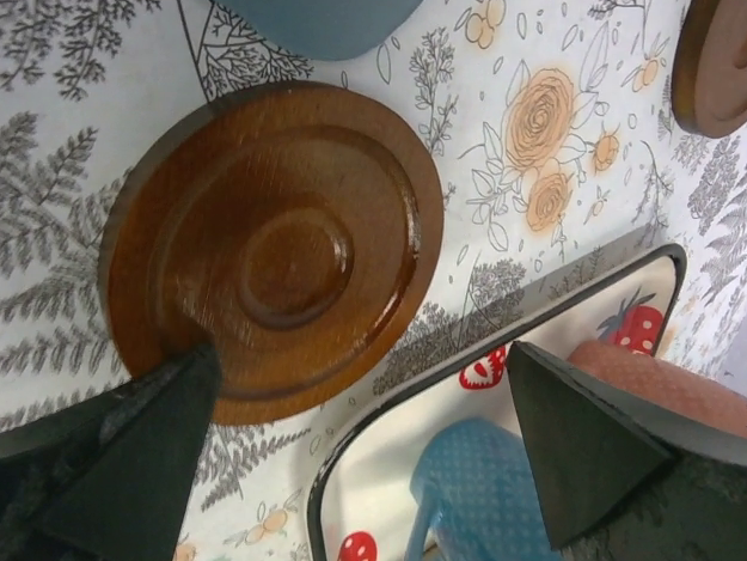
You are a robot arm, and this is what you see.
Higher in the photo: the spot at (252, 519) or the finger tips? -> In the photo, the finger tips appear higher than the spot at (252, 519).
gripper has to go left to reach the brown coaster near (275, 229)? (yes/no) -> yes
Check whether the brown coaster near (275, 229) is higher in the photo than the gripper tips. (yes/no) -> Yes.
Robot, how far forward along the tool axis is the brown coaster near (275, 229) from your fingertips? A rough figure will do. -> The brown coaster near (275, 229) is 1 in ahead.
